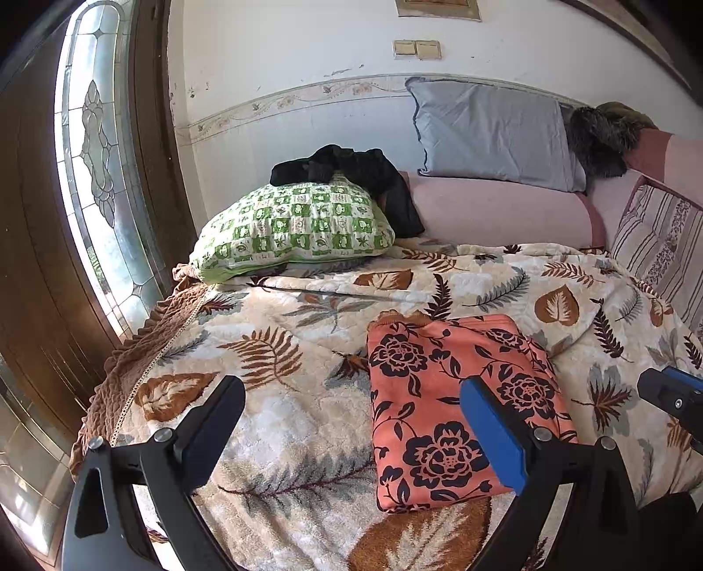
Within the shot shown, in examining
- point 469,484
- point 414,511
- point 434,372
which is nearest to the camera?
point 469,484

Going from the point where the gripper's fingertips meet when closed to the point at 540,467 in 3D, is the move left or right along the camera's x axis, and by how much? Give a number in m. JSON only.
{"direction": "right", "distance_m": 0.053}

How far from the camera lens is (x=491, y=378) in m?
0.28

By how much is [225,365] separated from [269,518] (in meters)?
0.27

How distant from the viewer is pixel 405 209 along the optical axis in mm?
694

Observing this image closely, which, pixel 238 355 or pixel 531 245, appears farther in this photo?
pixel 531 245

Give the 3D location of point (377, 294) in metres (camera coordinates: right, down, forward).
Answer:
(0.054, -0.015, 0.530)

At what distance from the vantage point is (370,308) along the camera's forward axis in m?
0.51

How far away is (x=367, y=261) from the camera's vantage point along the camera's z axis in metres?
0.68

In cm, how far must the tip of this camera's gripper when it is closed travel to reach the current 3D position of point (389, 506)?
15.4

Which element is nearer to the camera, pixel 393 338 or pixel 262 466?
pixel 262 466

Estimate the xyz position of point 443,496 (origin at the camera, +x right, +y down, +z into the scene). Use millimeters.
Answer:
(79, 165, 175)

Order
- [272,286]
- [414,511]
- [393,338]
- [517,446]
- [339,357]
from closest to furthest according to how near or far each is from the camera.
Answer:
1. [517,446]
2. [414,511]
3. [393,338]
4. [339,357]
5. [272,286]

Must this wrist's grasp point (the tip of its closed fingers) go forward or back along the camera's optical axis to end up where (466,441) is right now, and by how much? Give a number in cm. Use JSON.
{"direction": "forward", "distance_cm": 8.4}

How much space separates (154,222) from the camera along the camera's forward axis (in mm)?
835

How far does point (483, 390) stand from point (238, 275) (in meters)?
0.65

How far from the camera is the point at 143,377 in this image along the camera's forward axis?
366 millimetres

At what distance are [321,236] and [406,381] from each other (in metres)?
0.41

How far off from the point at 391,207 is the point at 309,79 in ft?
2.07

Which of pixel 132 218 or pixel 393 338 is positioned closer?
pixel 393 338

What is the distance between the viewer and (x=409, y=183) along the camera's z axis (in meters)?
0.74

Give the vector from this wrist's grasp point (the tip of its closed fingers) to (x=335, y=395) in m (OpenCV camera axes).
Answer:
(-0.020, 0.088, 0.207)

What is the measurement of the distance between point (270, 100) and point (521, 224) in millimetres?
1001

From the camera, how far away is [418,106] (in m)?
0.70

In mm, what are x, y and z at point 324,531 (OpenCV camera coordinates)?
(-25, 221, 189)

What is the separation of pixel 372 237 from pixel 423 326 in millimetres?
292

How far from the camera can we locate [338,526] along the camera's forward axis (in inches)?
7.63
